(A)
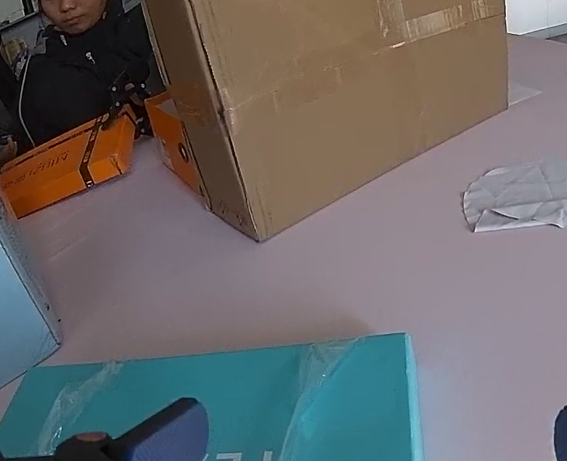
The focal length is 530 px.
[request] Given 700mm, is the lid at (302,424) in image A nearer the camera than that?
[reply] yes
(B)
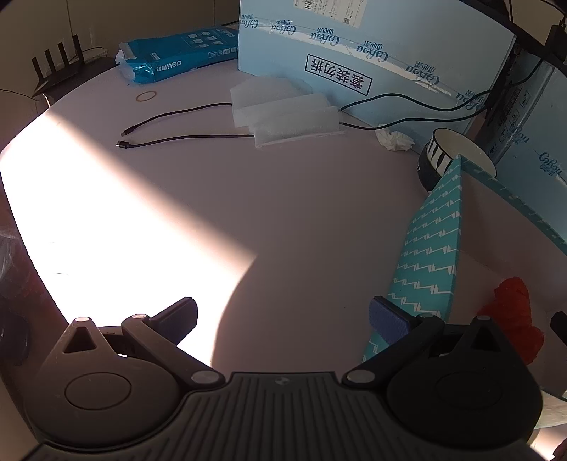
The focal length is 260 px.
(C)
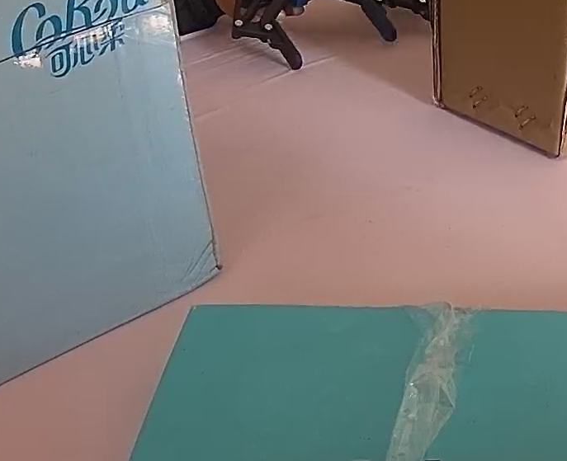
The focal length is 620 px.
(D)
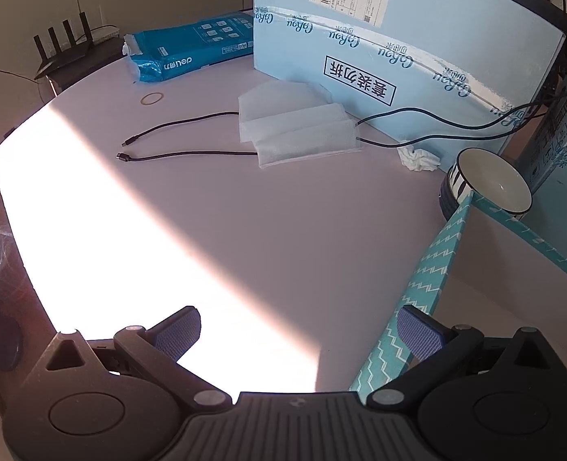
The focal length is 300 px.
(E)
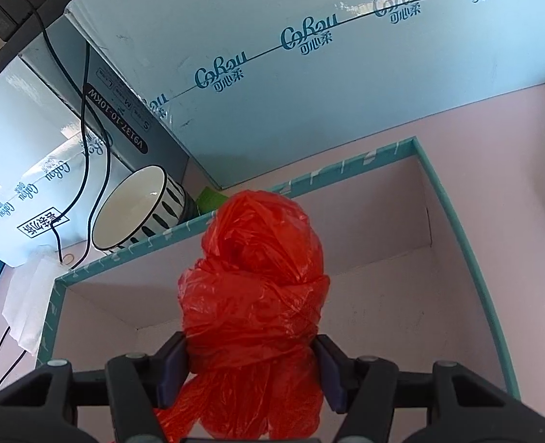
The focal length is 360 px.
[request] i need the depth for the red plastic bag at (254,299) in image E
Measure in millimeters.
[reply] 114mm
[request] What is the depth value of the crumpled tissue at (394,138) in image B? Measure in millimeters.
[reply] 367mm
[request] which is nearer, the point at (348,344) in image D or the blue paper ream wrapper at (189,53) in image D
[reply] the point at (348,344) in image D
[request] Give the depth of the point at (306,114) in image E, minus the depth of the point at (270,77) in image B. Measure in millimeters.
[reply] -69mm
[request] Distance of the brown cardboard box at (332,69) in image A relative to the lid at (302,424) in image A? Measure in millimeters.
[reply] 340mm
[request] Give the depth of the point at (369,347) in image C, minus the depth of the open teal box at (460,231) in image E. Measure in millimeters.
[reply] 54mm
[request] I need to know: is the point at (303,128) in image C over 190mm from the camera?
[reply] yes
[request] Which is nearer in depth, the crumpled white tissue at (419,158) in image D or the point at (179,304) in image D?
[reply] the point at (179,304) in image D
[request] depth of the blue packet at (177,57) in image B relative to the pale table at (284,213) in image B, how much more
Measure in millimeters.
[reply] 150mm
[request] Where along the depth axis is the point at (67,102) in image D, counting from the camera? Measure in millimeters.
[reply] 505mm
